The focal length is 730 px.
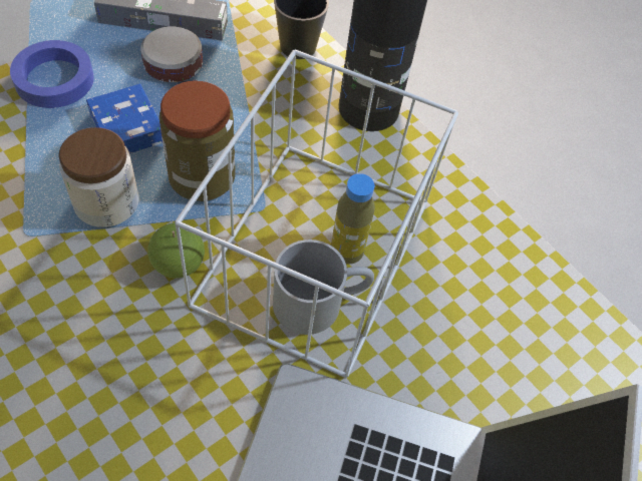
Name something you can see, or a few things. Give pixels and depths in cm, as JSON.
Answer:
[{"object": "cup", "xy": [300, 29], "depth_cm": 102.4}, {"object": "can", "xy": [172, 54], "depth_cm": 101.8}, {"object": "jar", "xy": [197, 137], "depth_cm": 82.5}, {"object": "bottle", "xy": [354, 218], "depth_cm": 81.7}]

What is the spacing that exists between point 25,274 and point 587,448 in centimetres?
63.7

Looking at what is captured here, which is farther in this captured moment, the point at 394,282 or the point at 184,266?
the point at 394,282

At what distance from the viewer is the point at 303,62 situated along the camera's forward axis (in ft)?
3.545

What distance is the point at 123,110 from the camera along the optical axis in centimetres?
96.5

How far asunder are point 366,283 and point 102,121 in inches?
16.19

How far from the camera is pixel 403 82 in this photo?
0.960m

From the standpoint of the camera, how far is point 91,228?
0.896 meters

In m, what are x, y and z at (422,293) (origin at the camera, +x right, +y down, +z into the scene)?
(0.124, 0.064, 0.886)

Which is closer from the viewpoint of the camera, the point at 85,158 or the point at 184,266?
the point at 184,266

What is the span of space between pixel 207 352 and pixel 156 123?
1.061 feet

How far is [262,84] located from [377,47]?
0.730 feet

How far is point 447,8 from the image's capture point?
7.512ft

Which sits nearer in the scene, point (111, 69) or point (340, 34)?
point (111, 69)

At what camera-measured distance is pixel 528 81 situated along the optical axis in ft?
7.029

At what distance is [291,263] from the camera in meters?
0.845

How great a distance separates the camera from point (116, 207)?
86.9 cm

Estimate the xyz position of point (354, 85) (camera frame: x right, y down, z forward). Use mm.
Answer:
(44, -205, 960)
